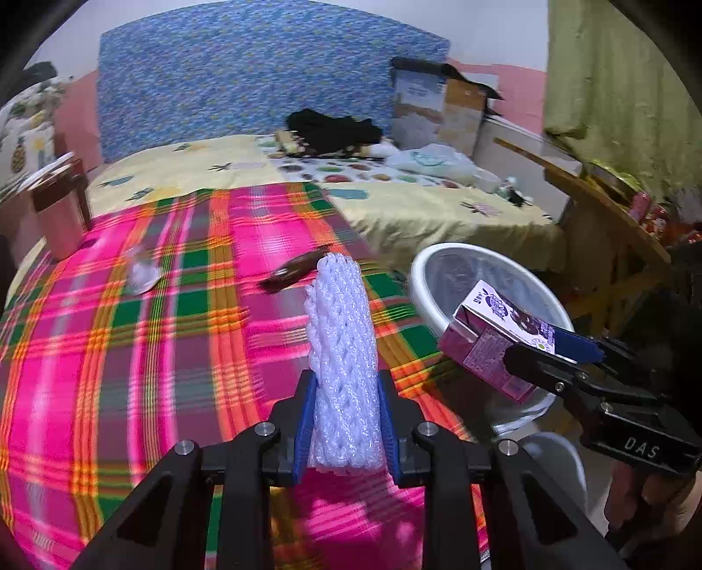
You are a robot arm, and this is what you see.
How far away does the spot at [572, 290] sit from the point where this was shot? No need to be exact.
34 in

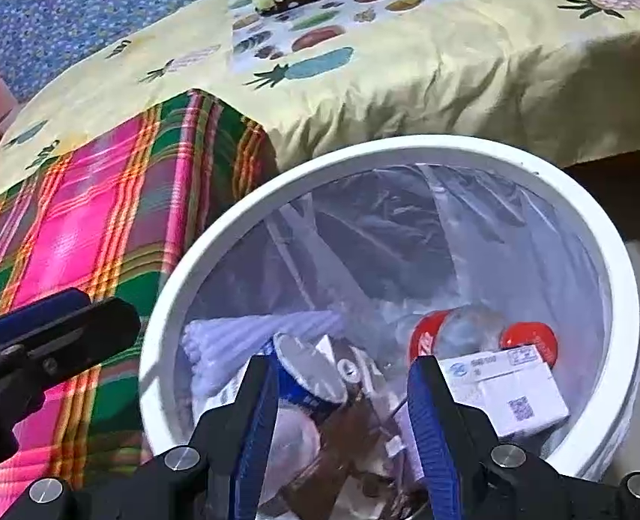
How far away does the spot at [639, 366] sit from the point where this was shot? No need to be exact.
5 in

